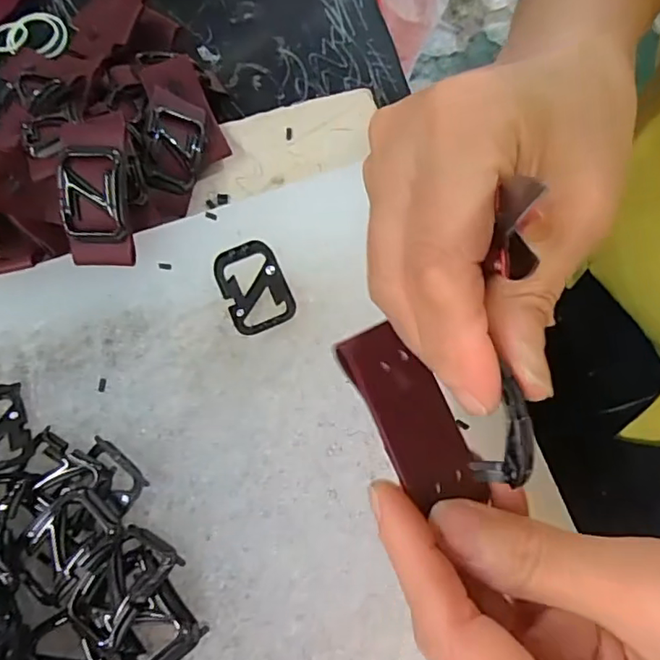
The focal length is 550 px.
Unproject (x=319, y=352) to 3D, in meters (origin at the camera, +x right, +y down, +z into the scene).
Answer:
(-0.005, 0.009, 0.233)

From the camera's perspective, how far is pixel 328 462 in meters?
0.219

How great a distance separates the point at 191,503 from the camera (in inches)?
8.53

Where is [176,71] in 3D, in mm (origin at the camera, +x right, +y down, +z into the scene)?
(-79, -132, 286)

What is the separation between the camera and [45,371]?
0.235 metres

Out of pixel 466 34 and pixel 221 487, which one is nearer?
pixel 221 487

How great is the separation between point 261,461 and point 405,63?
907mm

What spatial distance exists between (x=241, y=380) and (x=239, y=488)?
0.043 meters

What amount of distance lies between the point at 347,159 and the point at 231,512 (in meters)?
0.182

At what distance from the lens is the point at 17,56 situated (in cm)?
33.9

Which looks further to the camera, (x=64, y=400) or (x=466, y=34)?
(x=466, y=34)

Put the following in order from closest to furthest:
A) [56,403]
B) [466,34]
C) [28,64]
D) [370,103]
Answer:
[56,403] < [370,103] < [28,64] < [466,34]

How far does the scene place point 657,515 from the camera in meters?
0.330

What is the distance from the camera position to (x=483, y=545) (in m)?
0.146

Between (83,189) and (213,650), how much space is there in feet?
0.617

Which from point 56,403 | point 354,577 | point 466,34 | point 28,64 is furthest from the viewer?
point 466,34

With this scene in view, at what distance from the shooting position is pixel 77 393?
0.232m

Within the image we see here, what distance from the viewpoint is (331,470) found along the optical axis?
218 millimetres

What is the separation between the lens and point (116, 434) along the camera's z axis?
22.6 centimetres

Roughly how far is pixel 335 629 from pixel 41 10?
0.396 meters

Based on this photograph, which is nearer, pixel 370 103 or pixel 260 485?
pixel 260 485

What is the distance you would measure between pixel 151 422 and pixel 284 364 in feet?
0.194

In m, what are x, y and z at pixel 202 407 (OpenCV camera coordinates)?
(-0.052, 0.032, 0.227)
